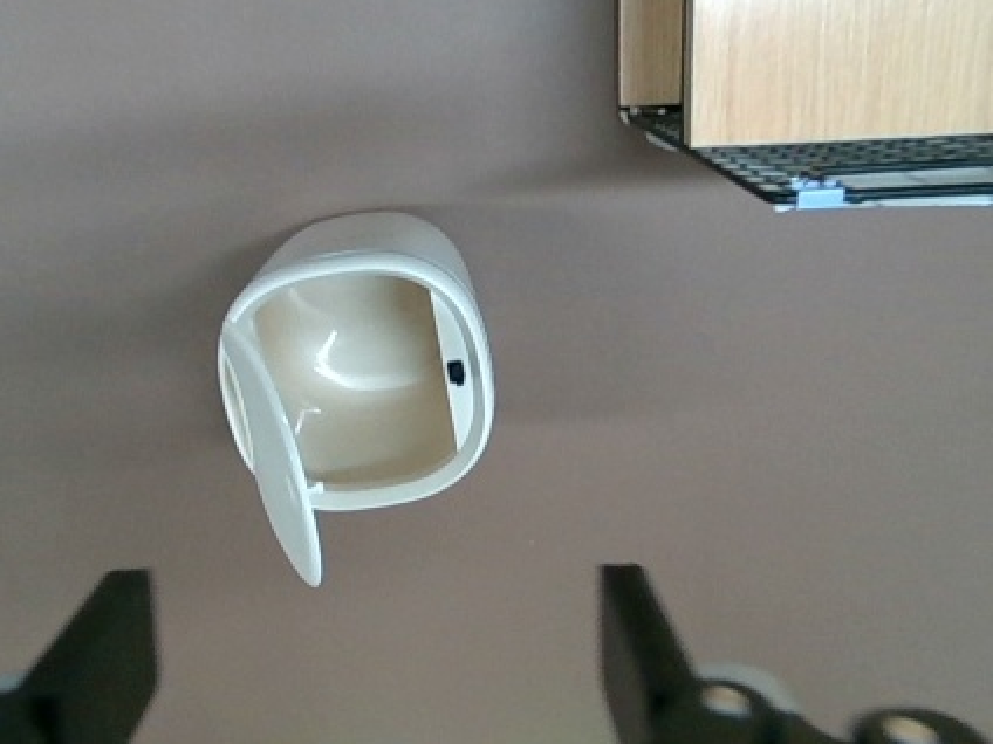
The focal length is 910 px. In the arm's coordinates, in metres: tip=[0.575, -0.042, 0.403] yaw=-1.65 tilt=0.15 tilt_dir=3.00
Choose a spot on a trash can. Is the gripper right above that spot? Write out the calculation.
Trash can: at (467, 354)
Where the gripper would land: (433, 165)
Error right in the picture ≈ 0.018 m
Error up in the picture ≈ -0.073 m
Picture right, in the arm's axes = (cos(yaw), sin(yaw)) = (cos(-1.65), sin(-1.65)) = (-0.079, -0.997)
Picture up, in the arm's axes = (-sin(yaw), cos(yaw)) = (0.997, -0.079)
Move = error right × picture right + error up × picture up = 0.018 × (-0.079, -0.997) + (-0.073) × (0.997, -0.079) = (-0.074, -0.012) m
New position = tip + move = (0.575, -0.042) + (-0.074, -0.012) = (0.501, -0.054) m
Length of the move = √((-0.074)² + (-0.012)²) = 0.075 m
Lined up (within 0.02 m)? 0.075 ≥ 0.02, so no
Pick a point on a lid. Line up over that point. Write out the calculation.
Lid: at (279, 494)
Where the gripper would land: (433, 165)
Error right in the picture ≈ -0.073 m
Error up in the picture ≈ -0.128 m
Picture right, in the arm's axes = (cos(yaw), sin(yaw)) = (cos(-1.65), sin(-1.65)) = (-0.079, -0.997)
Picture up, in the arm's axes = (-sin(yaw), cos(yaw)) = (0.997, -0.079)
Move = error right × picture right + error up × picture up = -0.073 × (-0.079, -0.997) + (-0.128) × (0.997, -0.079) = (-0.122, 0.083) m
New position = tip + move = (0.575, -0.042) + (-0.122, 0.083) = (0.453, 0.041) m
Length of the move = √((-0.122)² + 0.083²) = 0.148 m
Lined up before the move (within 0.02 m)? 0.148 ≥ 0.02, so no
